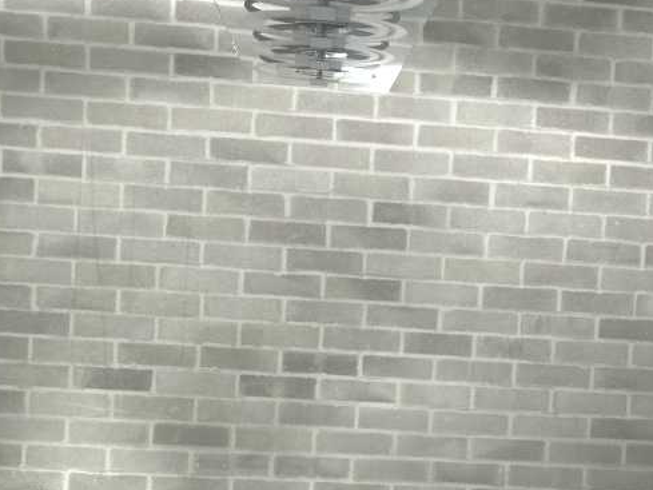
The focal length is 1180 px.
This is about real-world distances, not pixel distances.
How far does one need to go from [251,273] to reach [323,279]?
241 mm

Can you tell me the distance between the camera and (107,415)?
399cm

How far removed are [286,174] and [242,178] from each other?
0.15m

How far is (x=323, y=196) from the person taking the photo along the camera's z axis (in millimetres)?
3989

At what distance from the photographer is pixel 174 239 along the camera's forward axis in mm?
3985

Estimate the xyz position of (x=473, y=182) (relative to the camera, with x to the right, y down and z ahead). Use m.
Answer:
(0.50, -0.21, 3.99)

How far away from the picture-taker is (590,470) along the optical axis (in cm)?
401

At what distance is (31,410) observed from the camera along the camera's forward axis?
398 centimetres

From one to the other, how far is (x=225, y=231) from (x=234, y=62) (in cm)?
56

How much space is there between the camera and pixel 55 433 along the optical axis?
3.99 meters

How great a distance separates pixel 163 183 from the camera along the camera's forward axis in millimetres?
3982

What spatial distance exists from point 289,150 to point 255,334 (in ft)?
2.05

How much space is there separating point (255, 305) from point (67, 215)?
676 mm

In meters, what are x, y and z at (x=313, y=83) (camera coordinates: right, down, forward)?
(-0.03, -0.33, 2.43)

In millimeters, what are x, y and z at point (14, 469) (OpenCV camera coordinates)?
(-1027, 742, 3987)

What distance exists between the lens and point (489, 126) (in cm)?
399

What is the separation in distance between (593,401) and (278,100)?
1.48 meters

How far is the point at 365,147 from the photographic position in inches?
157
